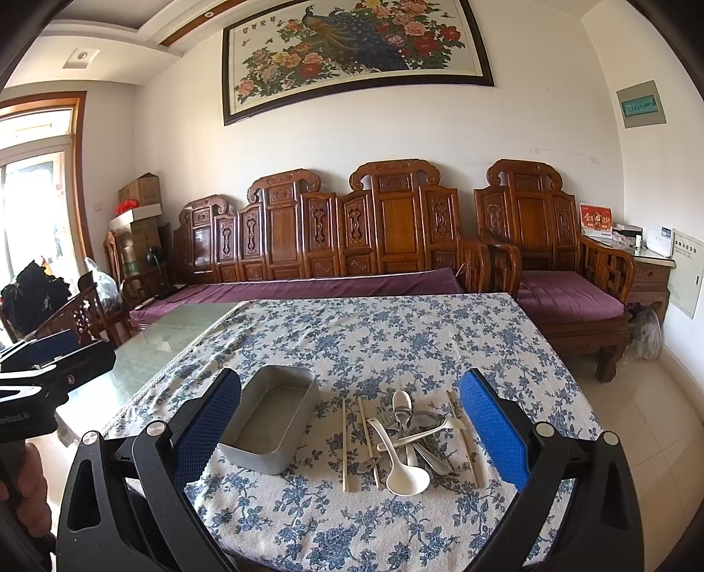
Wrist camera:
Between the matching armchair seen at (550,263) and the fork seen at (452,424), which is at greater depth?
The matching armchair.
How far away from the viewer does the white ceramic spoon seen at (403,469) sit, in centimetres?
31.6 cm.
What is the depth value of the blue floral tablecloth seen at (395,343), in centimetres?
64.2 cm.
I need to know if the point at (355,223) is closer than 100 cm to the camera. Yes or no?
No.
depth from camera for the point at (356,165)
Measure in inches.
58.7 in.
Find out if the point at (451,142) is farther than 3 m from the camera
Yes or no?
No.
